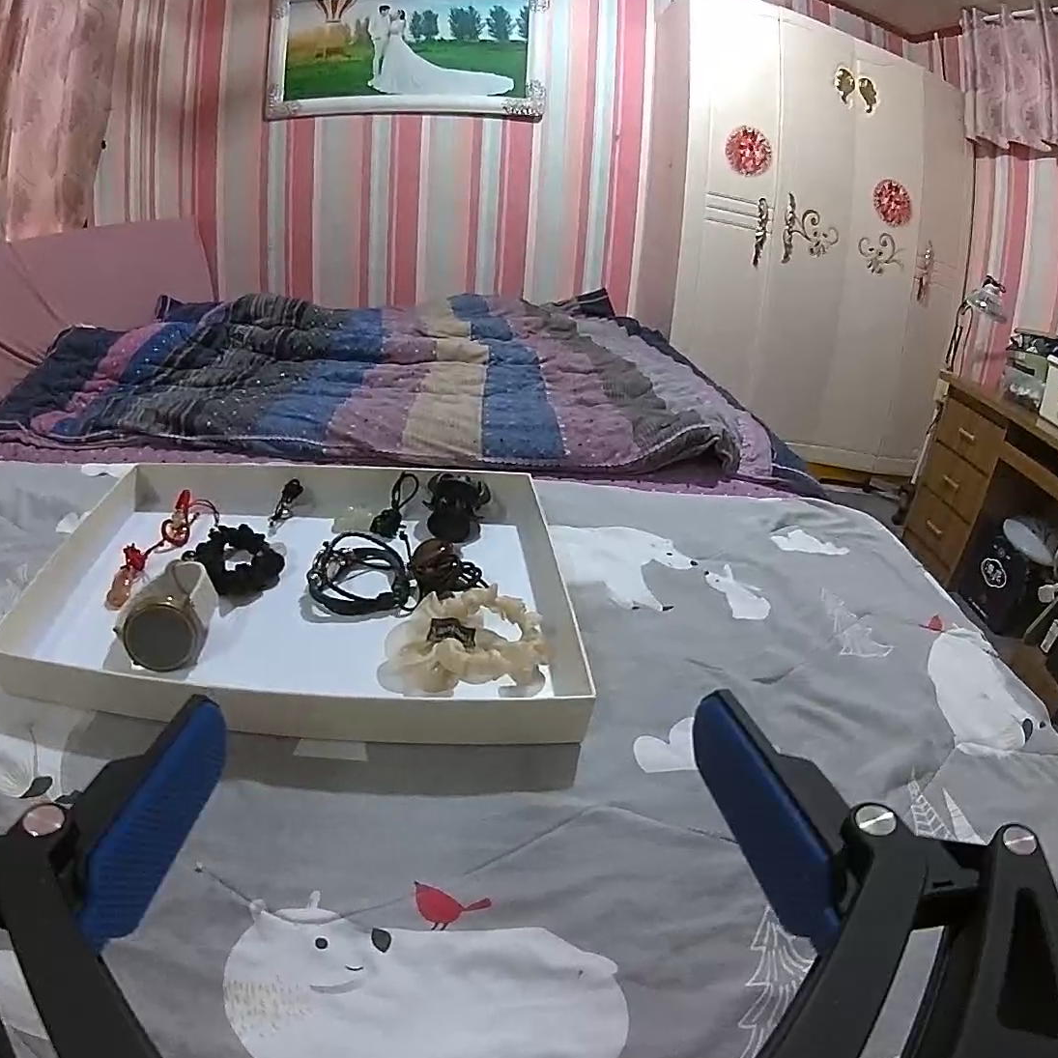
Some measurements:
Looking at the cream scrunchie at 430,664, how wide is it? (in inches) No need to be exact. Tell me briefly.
Roughly 2 inches.
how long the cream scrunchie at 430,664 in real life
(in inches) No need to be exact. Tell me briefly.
It's about 4 inches long.
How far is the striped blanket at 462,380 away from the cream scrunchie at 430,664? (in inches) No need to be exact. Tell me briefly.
I get 51 inches.
